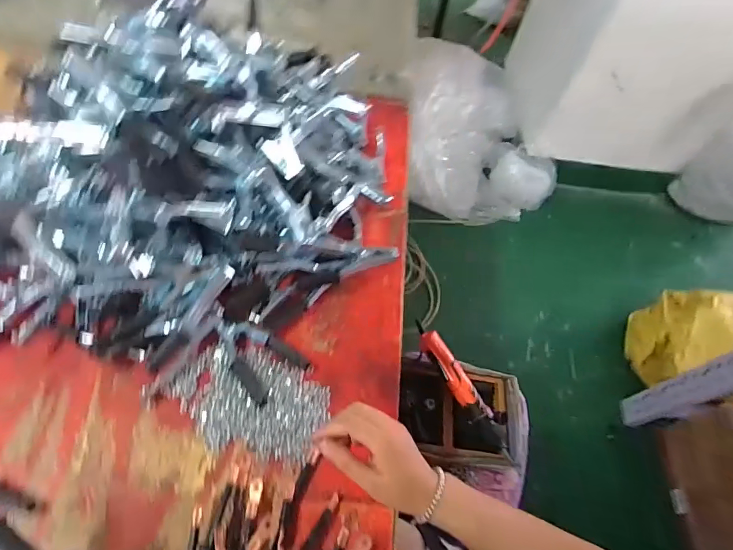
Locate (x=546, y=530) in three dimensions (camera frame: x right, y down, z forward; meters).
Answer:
(0.164, 0.234, 0.416)

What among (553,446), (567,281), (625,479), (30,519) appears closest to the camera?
(30,519)

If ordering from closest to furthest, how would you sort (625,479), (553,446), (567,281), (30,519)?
(30,519) → (625,479) → (553,446) → (567,281)

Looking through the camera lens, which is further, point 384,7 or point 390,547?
point 384,7

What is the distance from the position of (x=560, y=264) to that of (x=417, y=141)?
71.7 centimetres

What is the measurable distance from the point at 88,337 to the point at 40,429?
0.114m

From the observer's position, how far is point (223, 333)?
1.830 ft

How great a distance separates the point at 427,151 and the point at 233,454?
1.386 metres

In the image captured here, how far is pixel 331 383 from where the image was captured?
566 mm

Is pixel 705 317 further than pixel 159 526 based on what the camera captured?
Yes

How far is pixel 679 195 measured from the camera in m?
2.020

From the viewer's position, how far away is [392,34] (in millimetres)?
1023

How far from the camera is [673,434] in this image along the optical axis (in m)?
1.297

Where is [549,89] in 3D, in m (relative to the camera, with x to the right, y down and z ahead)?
(0.686, -0.703, 1.794)

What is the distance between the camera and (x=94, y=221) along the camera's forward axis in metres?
0.500

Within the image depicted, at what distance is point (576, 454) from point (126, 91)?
1611 mm

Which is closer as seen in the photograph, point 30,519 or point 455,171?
point 30,519

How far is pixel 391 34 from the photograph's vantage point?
102.4 cm

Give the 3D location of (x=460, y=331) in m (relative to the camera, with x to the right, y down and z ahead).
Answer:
(0.343, 0.213, 1.688)

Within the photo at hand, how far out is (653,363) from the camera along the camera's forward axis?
1539 millimetres

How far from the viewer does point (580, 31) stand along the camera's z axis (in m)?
1.643

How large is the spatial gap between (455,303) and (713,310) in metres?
0.799

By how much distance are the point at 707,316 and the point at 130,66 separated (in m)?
1.750
